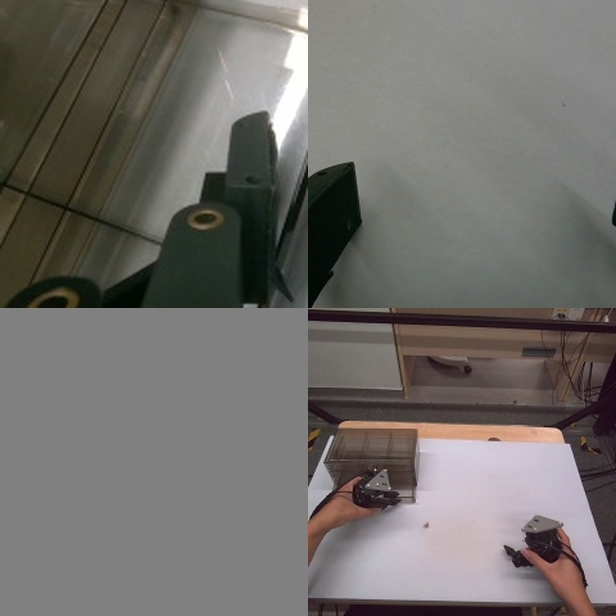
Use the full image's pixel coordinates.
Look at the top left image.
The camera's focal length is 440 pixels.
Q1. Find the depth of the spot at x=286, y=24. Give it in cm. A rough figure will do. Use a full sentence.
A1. The depth of the spot at x=286, y=24 is 13 centimeters.

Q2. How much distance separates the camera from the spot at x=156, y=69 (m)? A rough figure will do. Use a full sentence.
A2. The distance from the camera to the spot at x=156, y=69 is 0.14 meters.

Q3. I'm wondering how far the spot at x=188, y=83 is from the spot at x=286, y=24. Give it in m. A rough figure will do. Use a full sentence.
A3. As the crow flies, the spot at x=286, y=24 to the spot at x=188, y=83 is 0.04 meters.

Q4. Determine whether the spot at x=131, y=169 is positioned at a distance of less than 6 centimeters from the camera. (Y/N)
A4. N

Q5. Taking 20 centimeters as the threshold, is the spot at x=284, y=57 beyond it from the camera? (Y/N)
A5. N

